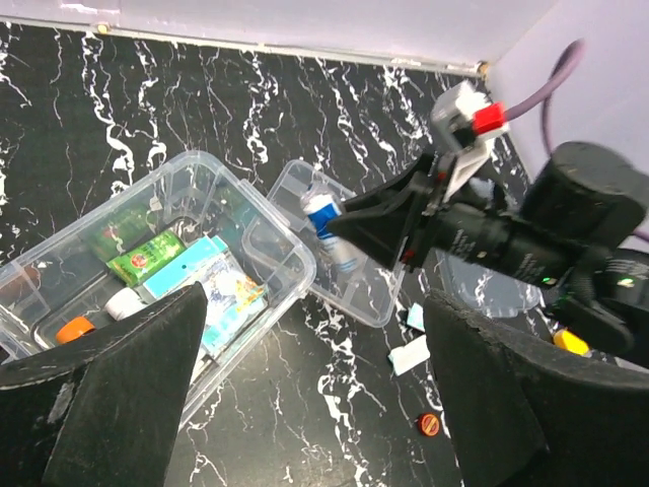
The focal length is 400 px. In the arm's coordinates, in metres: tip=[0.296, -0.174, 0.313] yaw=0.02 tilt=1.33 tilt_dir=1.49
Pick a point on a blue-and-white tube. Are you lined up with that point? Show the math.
Blue-and-white tube: pixel (320, 208)
Where the gripper would land if lowered vertically: (211, 369)
Error right in the picture ~ 0.082 m
Error up in the picture ~ 0.154 m
Picture right, in the arm's axes = (cos(yaw), sin(yaw)) = (cos(0.02), sin(0.02)) = (1.000, 0.020)
Picture up, in the arm's axes = (-sin(yaw), cos(yaw)) = (-0.020, 1.000)
Move = error right * picture right + error up * picture up = 0.082 * (1.000, 0.020) + 0.154 * (-0.020, 1.000) = (0.079, 0.156) m
Target = tip + move = (0.296, -0.174) + (0.079, 0.156) = (0.375, -0.018) m
Length of the move = sqrt(0.079**2 + 0.156**2) = 0.175 m
Lined up (within 0.02 m)? 0.175 >= 0.02, so no
